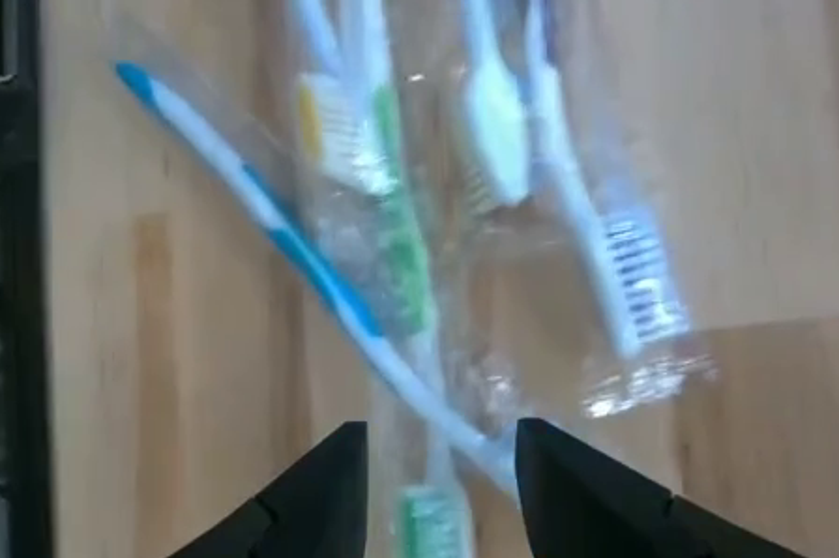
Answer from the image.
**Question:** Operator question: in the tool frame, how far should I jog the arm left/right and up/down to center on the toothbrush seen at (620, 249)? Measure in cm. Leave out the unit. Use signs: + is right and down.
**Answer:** 3.6, -2.9

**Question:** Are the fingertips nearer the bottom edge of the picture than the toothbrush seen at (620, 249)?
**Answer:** yes

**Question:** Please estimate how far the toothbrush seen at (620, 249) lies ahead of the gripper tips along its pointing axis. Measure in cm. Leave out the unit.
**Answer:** 2.6

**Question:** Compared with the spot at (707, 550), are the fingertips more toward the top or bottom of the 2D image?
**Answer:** top

